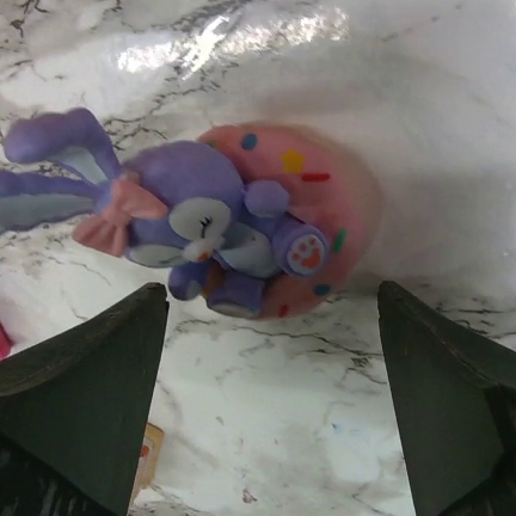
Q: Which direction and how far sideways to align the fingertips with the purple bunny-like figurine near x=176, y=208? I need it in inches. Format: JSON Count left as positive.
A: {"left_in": 0.8}
